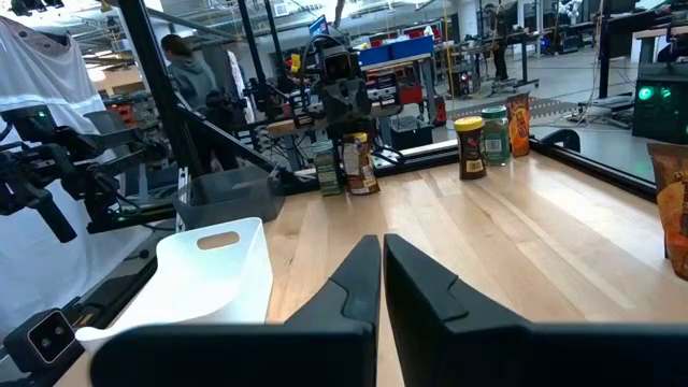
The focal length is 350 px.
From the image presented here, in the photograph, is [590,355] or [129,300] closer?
[590,355]

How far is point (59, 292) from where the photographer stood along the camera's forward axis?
2.44 metres

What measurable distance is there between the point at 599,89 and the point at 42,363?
4.28 m

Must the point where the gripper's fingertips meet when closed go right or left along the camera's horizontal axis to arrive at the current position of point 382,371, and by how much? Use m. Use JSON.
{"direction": "right", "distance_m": 0.022}

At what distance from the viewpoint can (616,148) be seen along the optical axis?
2483 mm

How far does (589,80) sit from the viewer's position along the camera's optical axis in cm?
378.4

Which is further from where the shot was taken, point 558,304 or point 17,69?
point 17,69

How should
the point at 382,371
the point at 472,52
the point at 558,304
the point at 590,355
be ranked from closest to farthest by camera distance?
the point at 590,355
the point at 382,371
the point at 558,304
the point at 472,52

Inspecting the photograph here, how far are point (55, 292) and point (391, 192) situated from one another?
9.298 feet

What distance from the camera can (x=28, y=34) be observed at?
2.92 meters

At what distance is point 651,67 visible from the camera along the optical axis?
2.72 meters

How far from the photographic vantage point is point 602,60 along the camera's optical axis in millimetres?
3318

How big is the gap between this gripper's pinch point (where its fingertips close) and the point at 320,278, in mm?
319

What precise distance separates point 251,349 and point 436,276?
0.05 metres

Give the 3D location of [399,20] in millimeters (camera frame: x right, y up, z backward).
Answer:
(589, 1754, -3560)

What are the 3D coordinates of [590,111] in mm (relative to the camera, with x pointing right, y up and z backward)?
(2351, 766, -3271)

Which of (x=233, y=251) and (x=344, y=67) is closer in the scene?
(x=233, y=251)

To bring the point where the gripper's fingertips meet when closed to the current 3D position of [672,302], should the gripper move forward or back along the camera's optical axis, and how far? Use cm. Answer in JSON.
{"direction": "forward", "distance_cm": 17.3}

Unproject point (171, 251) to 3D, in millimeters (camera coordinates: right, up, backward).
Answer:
(-224, -77, -458)

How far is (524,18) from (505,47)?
380 millimetres

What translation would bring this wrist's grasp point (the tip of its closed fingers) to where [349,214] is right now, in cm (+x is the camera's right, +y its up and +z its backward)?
(0.3, -1.7, -45.7)

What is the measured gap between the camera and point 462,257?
15.60 inches

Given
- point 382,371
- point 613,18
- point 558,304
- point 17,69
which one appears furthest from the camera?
point 613,18

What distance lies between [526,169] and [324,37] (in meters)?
0.41

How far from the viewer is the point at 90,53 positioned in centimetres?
363.1

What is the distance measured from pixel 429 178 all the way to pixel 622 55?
3.89m

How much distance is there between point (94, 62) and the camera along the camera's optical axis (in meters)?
3.53
